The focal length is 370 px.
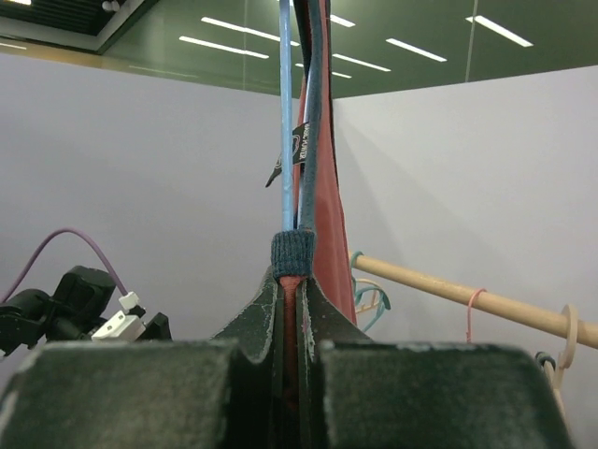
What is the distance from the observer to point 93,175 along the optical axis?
33.46 inches

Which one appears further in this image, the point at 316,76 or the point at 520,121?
the point at 520,121

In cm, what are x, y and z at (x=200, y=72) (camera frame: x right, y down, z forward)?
(-66.5, -104.6, 248.9)

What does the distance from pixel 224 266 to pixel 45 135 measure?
536 mm

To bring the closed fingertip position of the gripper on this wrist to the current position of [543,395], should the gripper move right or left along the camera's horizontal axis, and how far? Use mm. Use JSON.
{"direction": "right", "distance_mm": 24}

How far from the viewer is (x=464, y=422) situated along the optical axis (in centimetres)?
3.0

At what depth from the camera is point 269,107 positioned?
106.4cm

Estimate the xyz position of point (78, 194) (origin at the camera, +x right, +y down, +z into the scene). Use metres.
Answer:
(-0.506, -0.072, 0.839)

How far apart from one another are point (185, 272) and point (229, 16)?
1.814 meters

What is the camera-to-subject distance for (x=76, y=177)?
831 mm

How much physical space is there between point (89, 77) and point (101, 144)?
0.147 m

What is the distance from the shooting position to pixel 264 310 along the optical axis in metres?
0.097

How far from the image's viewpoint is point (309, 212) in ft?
0.426

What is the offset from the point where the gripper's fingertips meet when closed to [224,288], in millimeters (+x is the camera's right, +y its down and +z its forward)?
(-211, 165, 921)

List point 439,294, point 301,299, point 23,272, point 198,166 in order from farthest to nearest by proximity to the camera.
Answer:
point 198,166, point 23,272, point 439,294, point 301,299

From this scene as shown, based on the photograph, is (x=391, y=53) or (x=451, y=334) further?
(x=391, y=53)

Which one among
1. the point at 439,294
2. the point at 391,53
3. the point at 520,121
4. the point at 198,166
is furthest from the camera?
the point at 391,53

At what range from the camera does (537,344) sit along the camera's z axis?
0.746 metres

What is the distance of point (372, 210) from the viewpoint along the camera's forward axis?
42.32 inches

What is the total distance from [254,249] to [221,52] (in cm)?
165.2

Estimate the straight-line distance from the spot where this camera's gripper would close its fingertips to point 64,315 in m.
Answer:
0.512

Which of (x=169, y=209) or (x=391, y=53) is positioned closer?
(x=169, y=209)

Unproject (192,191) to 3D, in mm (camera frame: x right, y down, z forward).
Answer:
(-283, -91, 978)

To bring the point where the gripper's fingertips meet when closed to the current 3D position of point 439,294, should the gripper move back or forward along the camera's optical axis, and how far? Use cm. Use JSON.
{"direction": "forward", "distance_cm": 42.1}

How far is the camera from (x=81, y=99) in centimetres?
80.5

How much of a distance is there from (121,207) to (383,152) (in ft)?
2.335

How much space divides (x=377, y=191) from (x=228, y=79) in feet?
4.997
